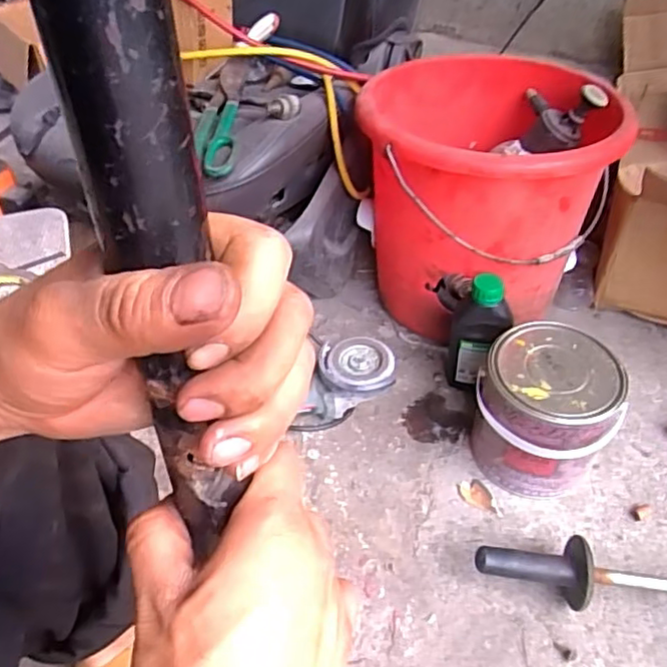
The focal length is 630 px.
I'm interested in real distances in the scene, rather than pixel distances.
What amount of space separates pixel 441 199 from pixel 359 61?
43.3cm

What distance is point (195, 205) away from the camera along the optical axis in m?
0.17

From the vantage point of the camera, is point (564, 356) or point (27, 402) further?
point (564, 356)

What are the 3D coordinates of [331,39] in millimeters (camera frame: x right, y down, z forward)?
(-3, -507, 1092)

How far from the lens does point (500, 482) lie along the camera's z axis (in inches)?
31.48

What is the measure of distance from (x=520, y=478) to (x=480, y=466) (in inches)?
2.31

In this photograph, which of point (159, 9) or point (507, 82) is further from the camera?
point (507, 82)

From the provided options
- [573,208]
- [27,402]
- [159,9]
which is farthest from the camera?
[573,208]

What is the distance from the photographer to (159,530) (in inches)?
9.42

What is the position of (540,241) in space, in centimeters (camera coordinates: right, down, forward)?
(26.9, -11.9, 82.3)

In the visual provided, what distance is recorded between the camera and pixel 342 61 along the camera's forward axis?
1.09 metres

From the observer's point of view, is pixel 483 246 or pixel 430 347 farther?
pixel 430 347

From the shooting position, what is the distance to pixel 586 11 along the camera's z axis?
47.10 inches

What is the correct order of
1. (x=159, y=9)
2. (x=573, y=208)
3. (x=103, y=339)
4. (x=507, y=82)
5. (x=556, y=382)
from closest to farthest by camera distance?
1. (x=159, y=9)
2. (x=103, y=339)
3. (x=556, y=382)
4. (x=573, y=208)
5. (x=507, y=82)

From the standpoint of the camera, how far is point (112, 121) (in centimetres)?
14.7

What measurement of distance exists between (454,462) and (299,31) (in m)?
0.79

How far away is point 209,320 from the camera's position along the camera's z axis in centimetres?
15.5

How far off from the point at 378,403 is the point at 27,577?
584mm

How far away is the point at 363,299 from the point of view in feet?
3.55

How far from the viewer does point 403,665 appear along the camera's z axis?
2.162 feet

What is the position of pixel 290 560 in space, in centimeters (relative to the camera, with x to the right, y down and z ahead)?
(-1.5, 7.9, 22.1)

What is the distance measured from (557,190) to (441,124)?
31.0cm

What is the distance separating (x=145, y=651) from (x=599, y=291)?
0.94 metres
